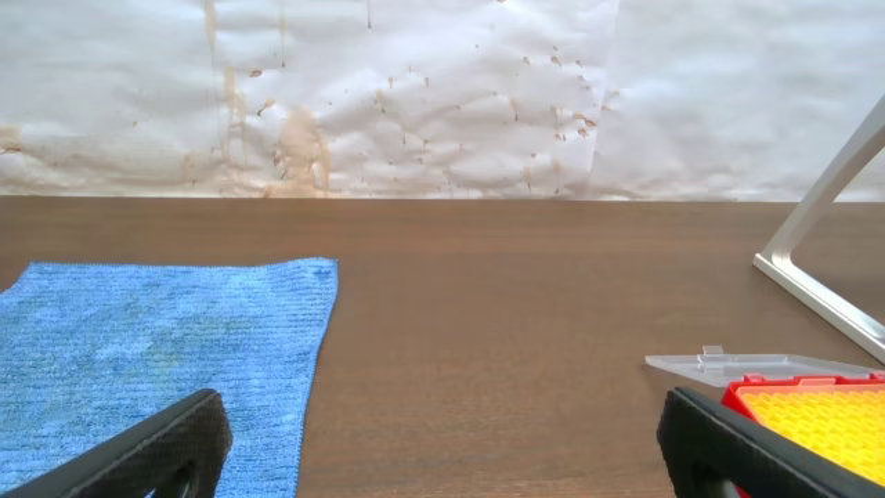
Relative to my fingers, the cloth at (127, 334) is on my left.
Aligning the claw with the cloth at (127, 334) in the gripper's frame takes 259 millimeters to the left and 145 millimeters down.
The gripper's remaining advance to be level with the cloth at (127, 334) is 202 millimeters.
